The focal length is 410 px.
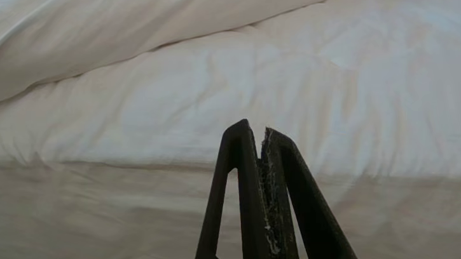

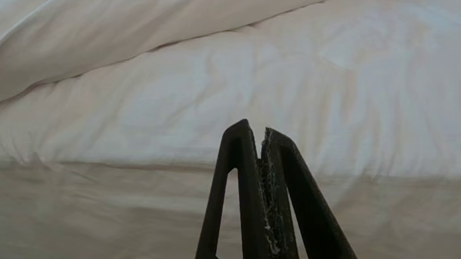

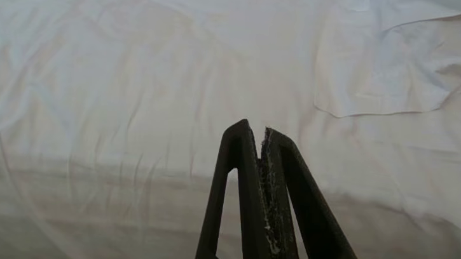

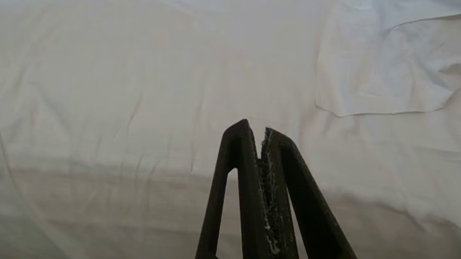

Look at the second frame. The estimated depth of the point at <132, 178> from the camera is 377 mm.
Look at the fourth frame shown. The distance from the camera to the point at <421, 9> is 389 mm.
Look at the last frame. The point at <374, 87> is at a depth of 381 mm.
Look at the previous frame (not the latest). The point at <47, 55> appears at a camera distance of 445 mm.
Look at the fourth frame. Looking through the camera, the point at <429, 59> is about 377 mm away.
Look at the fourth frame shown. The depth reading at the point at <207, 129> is 359 mm.
